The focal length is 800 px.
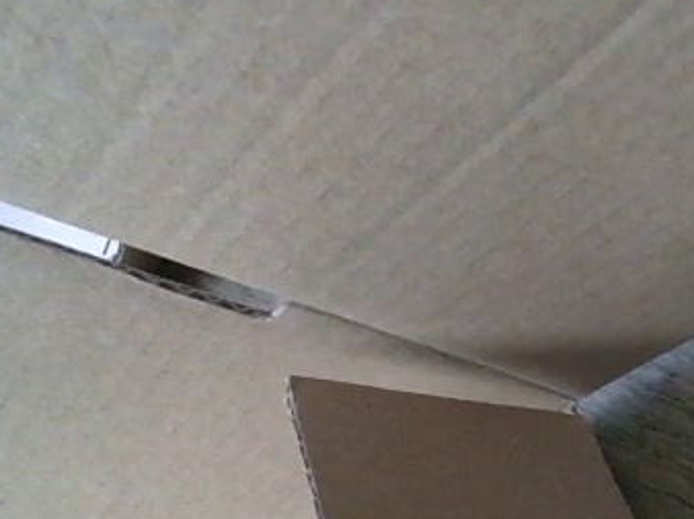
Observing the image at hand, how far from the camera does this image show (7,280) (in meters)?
0.092

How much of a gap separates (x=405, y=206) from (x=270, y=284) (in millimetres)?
20

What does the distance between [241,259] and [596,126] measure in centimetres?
4.3

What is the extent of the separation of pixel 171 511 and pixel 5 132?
7.7cm

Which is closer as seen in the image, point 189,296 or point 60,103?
point 60,103

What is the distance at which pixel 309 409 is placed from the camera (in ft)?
0.335

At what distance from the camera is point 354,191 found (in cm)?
9.1

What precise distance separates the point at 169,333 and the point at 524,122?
51 millimetres

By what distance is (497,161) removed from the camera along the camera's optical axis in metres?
0.091

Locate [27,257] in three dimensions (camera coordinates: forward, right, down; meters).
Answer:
(0.090, -0.035, 0.000)

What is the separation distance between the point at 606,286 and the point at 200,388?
59 millimetres

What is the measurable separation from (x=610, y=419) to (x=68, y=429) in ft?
0.283

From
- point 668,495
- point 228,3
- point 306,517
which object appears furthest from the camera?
point 306,517

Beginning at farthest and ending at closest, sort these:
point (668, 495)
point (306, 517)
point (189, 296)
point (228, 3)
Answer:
1. point (306, 517)
2. point (668, 495)
3. point (189, 296)
4. point (228, 3)

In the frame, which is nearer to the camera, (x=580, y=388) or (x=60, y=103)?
(x=60, y=103)

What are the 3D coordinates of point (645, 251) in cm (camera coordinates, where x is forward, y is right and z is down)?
(10.6, 4.0, -0.1)

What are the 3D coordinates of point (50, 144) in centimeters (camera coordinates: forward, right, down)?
(8.0, -2.8, -1.1)

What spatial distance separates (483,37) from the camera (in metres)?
0.078

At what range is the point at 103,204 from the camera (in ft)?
0.285

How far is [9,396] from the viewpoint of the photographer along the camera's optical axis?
0.345ft

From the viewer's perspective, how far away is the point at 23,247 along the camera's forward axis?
89 mm

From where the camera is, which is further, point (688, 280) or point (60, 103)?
point (688, 280)

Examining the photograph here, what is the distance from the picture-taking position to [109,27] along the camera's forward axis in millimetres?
72
